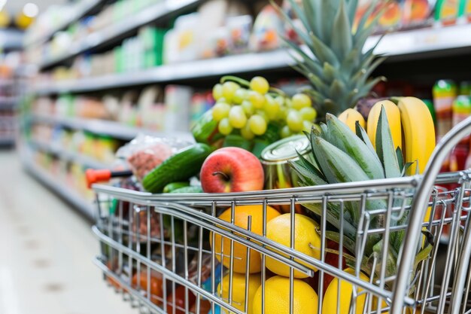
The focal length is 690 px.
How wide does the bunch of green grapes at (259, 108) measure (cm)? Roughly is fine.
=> Approx. 10cm.
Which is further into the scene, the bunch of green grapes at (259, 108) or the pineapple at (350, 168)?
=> The bunch of green grapes.
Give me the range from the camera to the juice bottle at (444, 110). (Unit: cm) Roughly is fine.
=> Approx. 132cm.
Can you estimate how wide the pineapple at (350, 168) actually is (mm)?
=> Approx. 136mm.
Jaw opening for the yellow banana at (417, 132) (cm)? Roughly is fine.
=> Approx. 4cm.
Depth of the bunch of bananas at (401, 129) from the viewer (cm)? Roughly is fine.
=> Approx. 94cm.
